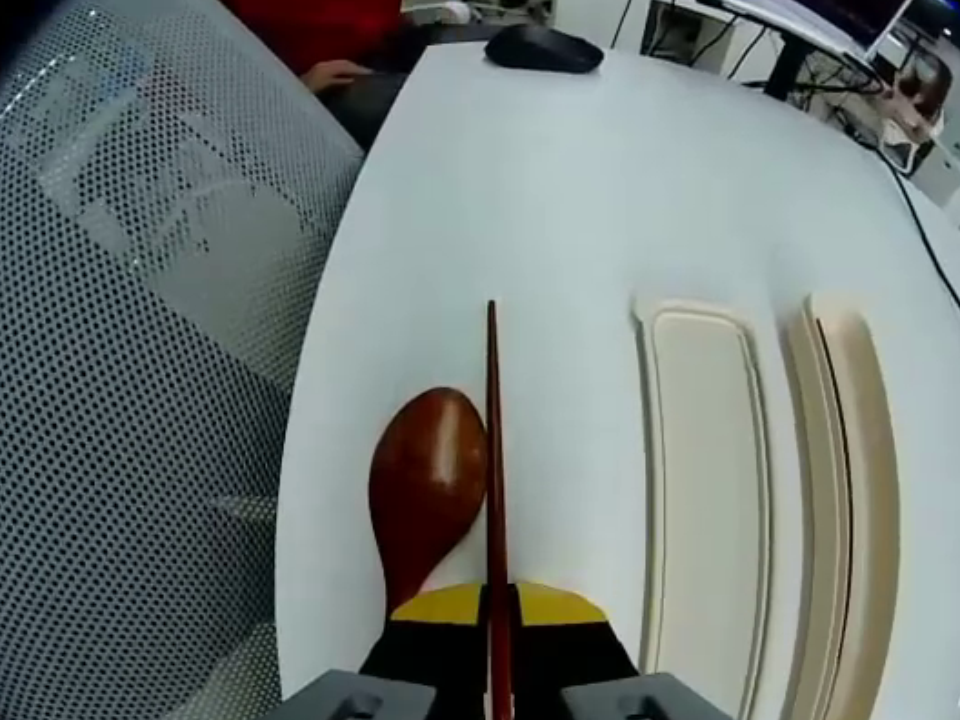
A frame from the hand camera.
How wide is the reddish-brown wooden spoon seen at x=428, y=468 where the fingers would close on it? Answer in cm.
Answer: ~3.8 cm
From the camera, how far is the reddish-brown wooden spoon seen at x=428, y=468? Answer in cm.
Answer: ~12.4 cm
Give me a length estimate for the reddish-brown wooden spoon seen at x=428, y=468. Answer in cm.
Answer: ~6.4 cm
